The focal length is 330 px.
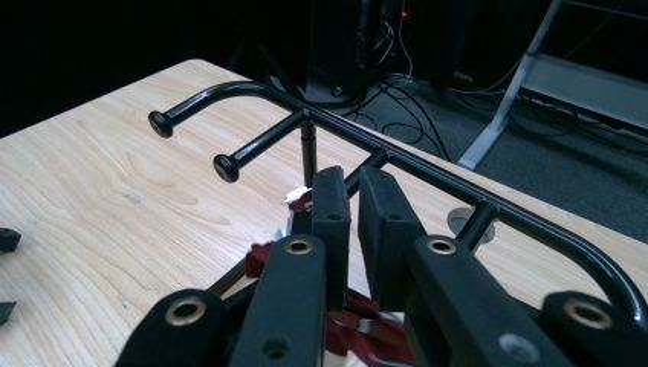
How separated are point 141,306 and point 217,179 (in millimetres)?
159

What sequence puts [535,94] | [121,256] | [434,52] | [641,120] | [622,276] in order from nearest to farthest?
1. [622,276]
2. [121,256]
3. [641,120]
4. [434,52]
5. [535,94]

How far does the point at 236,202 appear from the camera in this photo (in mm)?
367

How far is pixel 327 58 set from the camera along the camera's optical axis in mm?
1524

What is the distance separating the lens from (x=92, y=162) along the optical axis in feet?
1.33

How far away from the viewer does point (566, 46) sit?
138.6 centimetres

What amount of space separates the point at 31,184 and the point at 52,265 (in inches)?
5.30

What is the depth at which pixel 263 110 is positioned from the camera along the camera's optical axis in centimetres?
49.7

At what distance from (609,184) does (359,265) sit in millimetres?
1516

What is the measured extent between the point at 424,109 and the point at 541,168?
58.8cm

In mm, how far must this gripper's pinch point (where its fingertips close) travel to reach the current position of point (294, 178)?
287

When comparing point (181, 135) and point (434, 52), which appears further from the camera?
point (434, 52)

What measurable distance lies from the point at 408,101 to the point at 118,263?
1620mm

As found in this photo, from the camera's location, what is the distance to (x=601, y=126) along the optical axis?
5.213 feet

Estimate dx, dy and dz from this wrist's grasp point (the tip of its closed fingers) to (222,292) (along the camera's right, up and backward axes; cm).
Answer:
(-9.3, -8.4, -16.3)

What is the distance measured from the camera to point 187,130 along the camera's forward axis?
458 mm

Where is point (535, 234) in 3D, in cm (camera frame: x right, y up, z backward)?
(7.2, -1.7, -11.2)

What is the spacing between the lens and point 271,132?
14.5 cm

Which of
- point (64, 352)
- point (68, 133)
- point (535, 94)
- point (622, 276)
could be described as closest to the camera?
point (622, 276)

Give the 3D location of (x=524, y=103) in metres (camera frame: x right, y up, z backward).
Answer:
(1.062, 0.422, -1.740)

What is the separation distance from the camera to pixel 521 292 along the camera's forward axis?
298mm

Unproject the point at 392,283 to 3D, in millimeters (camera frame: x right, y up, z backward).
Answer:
(16, -24, -79)

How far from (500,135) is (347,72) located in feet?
2.52

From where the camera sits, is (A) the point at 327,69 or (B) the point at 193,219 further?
(A) the point at 327,69

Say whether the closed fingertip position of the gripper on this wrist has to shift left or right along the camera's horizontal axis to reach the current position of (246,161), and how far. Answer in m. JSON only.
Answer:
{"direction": "left", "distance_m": 0.040}

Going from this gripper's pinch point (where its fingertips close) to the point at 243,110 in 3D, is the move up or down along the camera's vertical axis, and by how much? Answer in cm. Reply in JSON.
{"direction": "up", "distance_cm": 11.5}

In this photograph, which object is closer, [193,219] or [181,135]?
[193,219]
